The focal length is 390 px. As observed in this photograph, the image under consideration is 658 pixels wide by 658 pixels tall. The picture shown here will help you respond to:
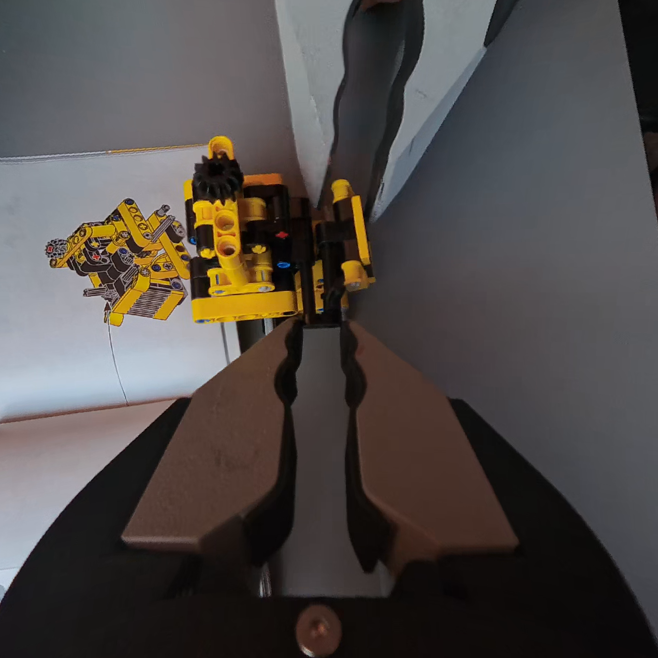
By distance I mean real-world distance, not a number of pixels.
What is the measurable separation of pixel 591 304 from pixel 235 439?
0.189 m

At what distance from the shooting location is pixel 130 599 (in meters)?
0.053

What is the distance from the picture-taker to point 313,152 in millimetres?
142

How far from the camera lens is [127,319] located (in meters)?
0.158

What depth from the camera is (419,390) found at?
9.7cm

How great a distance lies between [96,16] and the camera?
0.202 m

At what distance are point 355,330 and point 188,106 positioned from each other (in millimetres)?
151

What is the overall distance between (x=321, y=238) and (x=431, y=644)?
0.127 m

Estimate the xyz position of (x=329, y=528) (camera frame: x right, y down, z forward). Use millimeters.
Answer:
(0, 85, 157)

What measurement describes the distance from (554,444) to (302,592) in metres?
0.129

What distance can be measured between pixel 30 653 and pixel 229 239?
0.103 m

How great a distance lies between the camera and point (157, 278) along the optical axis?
0.539 ft

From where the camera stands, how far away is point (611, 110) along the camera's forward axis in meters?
0.220

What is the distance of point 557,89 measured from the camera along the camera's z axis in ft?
0.721

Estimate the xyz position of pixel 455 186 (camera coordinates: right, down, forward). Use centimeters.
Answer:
(6.2, -7.0, 20.1)

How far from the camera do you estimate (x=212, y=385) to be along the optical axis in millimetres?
97

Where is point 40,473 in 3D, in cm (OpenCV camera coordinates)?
(-10.4, 5.2, 13.3)

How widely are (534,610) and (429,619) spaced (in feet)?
0.056
